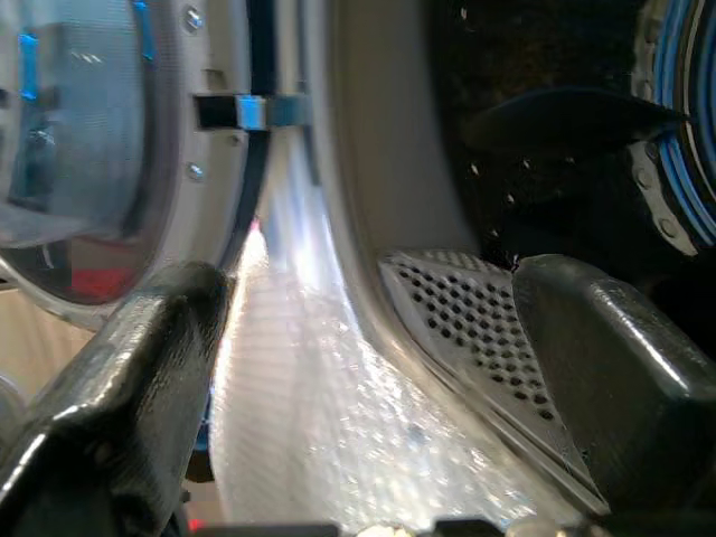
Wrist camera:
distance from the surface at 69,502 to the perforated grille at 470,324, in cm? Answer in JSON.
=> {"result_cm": 18.5}
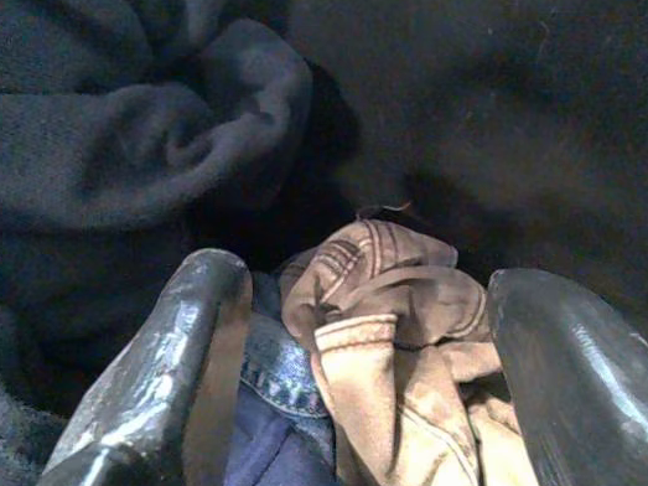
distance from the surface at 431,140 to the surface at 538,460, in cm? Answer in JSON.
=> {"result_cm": 17.6}
